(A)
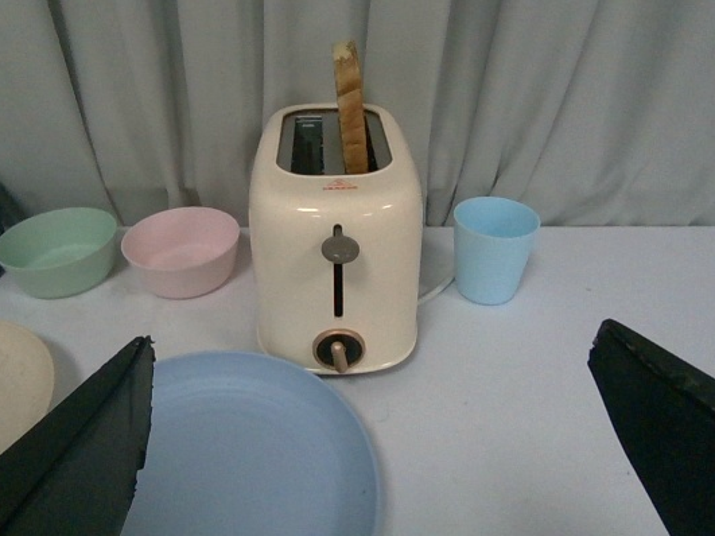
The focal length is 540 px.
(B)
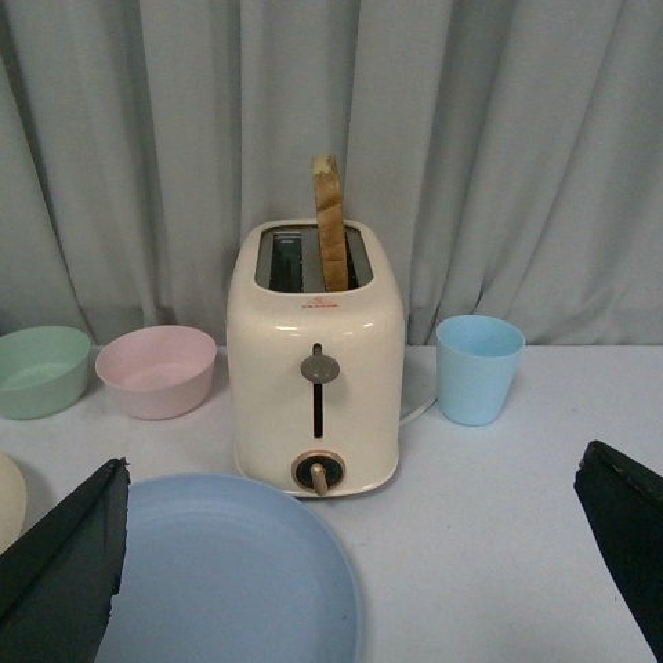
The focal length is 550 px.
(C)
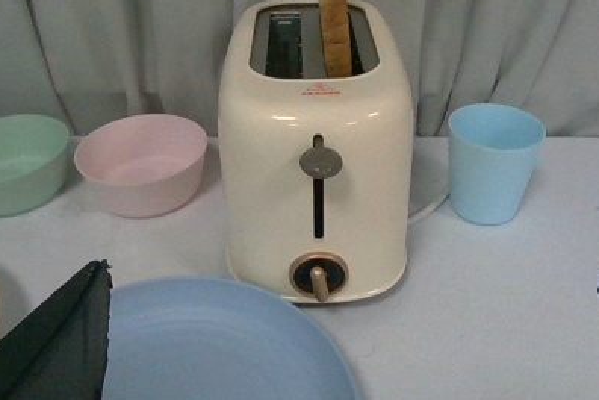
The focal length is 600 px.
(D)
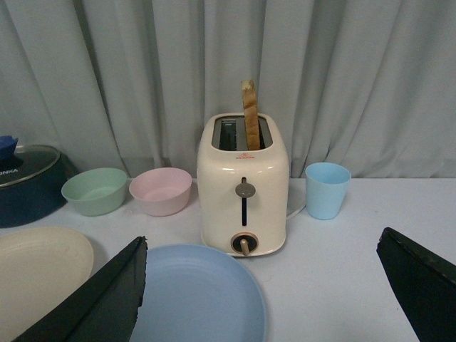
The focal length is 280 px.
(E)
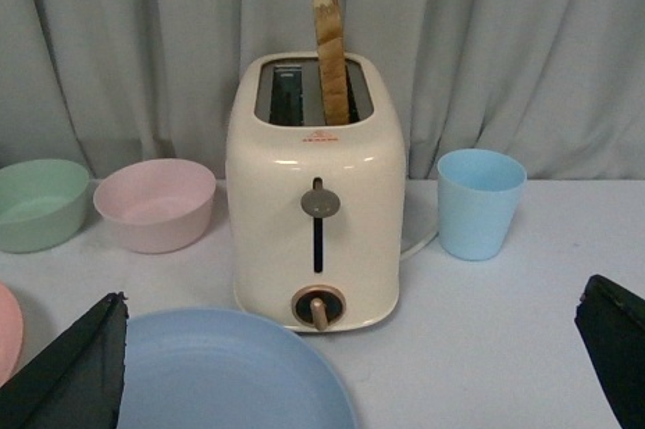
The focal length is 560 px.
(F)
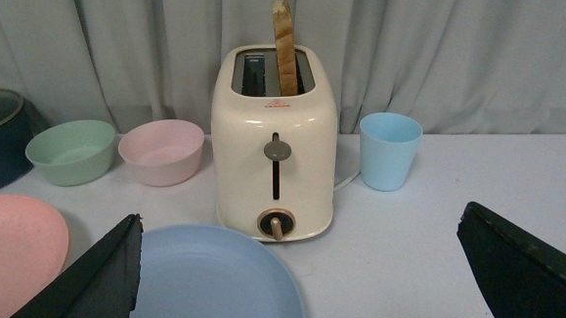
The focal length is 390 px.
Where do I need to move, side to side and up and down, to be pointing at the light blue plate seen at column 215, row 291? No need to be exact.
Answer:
left by 5 centimetres and down by 26 centimetres
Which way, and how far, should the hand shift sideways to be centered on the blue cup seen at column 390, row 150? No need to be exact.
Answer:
right by 15 centimetres
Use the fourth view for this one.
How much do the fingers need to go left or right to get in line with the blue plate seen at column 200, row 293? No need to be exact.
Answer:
left by 5 centimetres
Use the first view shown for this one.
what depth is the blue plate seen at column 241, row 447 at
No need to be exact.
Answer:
around 38 centimetres
